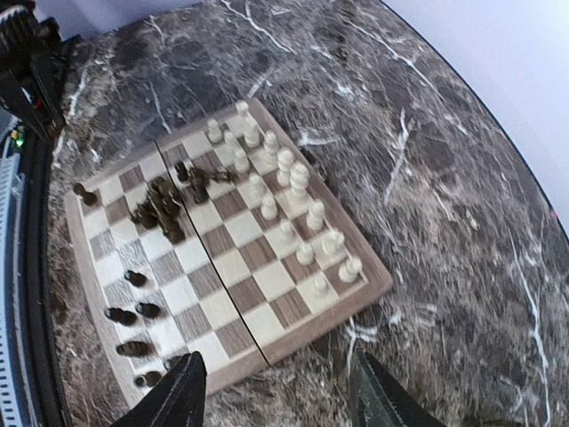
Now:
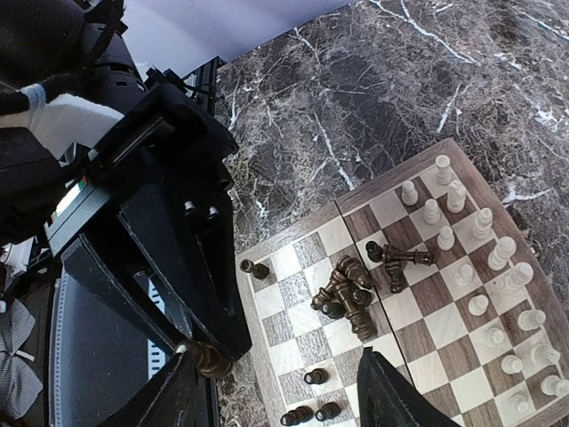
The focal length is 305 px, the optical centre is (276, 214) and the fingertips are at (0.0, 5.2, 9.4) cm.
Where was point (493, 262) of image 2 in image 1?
[281, 178]
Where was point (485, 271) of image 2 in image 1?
[278, 189]
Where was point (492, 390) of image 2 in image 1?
[293, 280]
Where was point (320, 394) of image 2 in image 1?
[140, 298]
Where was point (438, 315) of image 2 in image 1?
[236, 221]
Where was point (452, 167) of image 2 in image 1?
[253, 117]
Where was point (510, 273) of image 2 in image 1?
[292, 182]
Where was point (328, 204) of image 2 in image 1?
[150, 144]
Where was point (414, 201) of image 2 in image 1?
[219, 139]
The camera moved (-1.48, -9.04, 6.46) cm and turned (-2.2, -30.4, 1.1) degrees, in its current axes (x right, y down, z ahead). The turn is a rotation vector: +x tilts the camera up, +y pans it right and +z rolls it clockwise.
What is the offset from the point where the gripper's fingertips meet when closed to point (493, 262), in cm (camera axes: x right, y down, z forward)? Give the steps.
Match in image 1: (281, 178)
Lens distortion: too large to triangulate
Depth ≈ 20.3 cm
Right of the camera ≈ 17.7 cm
Down from the camera ≈ 4.0 cm
Offset = (right, down, depth) − fingertips = (17.7, 4.0, 20.3) − (0.0, 5.2, 9.4) = (17.7, -1.2, 10.9) cm
Between the fingers? no
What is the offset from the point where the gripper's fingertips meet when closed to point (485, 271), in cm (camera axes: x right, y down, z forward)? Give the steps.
Match in image 1: (278, 189)
Lens distortion: too large to triangulate
Depth ≈ 21.4 cm
Right of the camera ≈ 17.8 cm
Down from the camera ≈ 4.9 cm
Offset = (right, down, depth) − fingertips = (17.8, 4.9, 21.4) − (0.0, 5.2, 9.4) = (17.8, -0.3, 12.0) cm
Between the fingers? no
